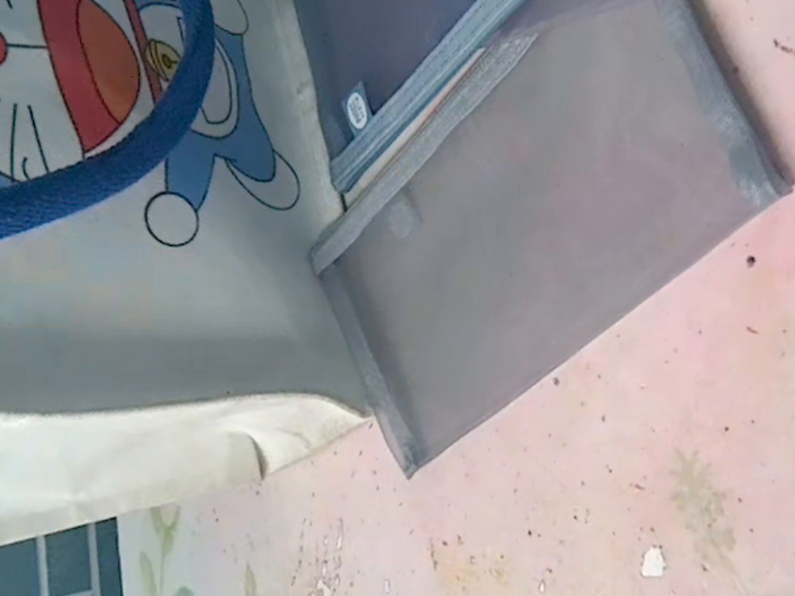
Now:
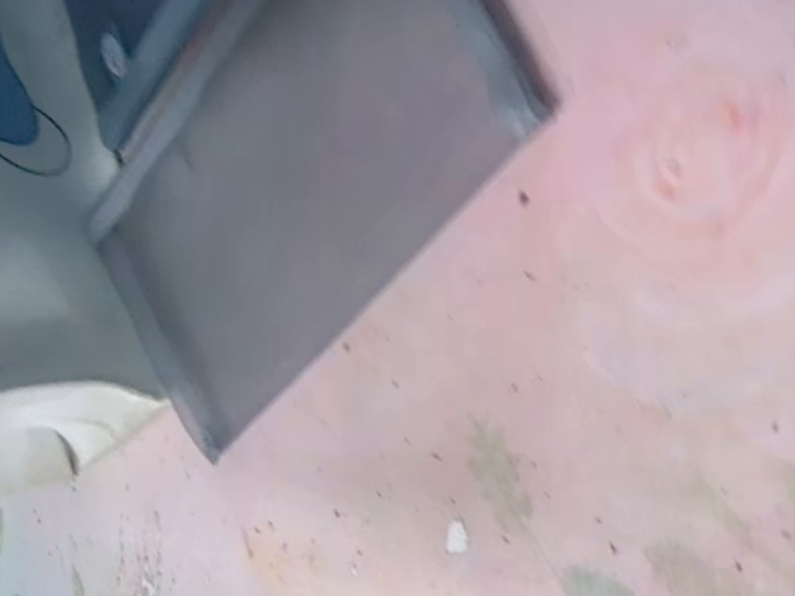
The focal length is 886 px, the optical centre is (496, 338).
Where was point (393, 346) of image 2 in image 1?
[605, 384]
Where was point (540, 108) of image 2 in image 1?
[779, 182]
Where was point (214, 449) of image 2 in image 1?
[411, 465]
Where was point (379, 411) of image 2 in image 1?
[584, 442]
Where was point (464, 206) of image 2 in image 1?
[690, 263]
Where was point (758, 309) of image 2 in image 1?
out of view
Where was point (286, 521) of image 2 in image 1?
[476, 537]
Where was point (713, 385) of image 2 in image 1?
out of view
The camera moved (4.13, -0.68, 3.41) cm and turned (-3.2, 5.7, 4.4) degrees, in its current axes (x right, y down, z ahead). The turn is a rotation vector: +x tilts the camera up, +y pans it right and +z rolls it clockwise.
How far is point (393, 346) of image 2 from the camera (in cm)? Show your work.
In image 1: (605, 384)
Lens distortion: small
Corrected for the turn = (605, 384) rotated by (3.2, -5.7, -4.4) degrees = (518, 329)
Shift in x = 518 − 393 = 125 px
Pixels from centre = 518 − 496 = 22 px
Depth = (focal length × move right − pixels from centre × move ahead) / shift = (886 × 4.13 − 22 × 3.41) / 125 = (3659.18 − 75.02) / 125 = 3584.16 / 125 = 28.7 cm
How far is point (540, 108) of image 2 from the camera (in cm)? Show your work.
In image 1: (779, 182)
Lens distortion: small, but non-square pixels can throw off triangulation
Depth ≈ 23.2 cm
